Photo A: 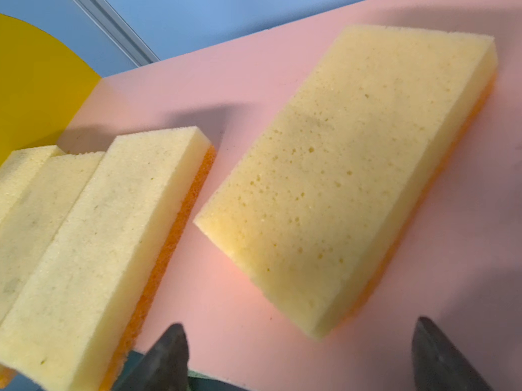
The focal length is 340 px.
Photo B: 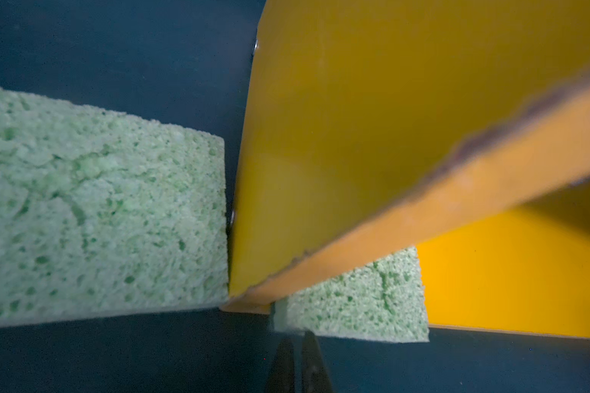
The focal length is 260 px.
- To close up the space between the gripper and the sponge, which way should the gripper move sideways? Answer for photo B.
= left
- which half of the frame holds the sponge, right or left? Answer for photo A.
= right
